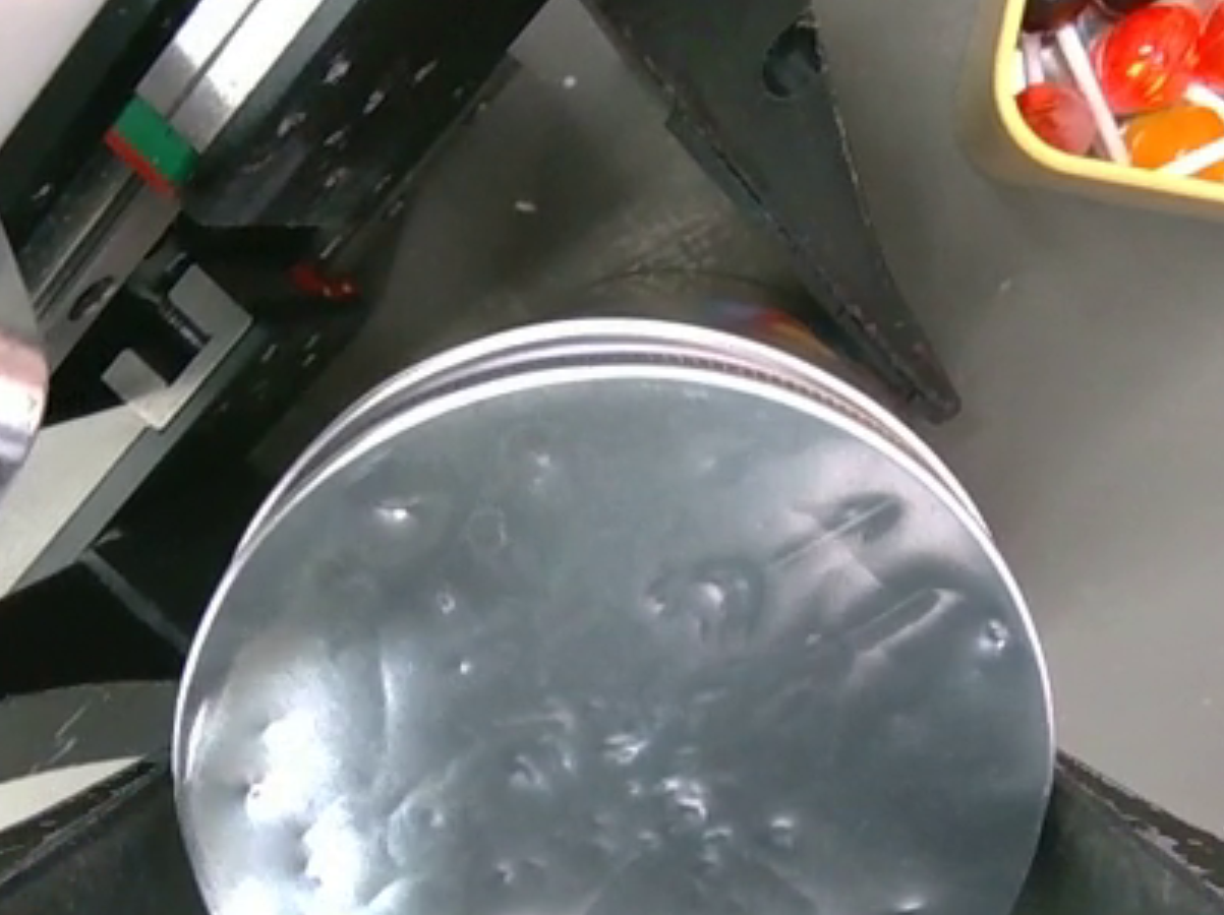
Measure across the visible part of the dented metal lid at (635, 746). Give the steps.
Real size ≈ 8.3 cm
Opposite edges: (221, 584), (1017, 895)
Size in pixels = sqrt((1017 - 221)^2 + (895 - 584)^2) = 855 px
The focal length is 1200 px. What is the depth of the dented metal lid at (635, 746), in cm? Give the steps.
Distance = focal length * real size / size in pixels = 1200 * 8.3 / 855 = 11.6 cm
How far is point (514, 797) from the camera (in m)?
0.115
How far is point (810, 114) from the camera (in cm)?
14.0
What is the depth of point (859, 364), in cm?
18.9
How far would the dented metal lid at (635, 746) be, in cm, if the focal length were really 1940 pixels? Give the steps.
Distance = focal length * real size / size in pixels = 1940 * 8.3 / 855 = 18.8 cm
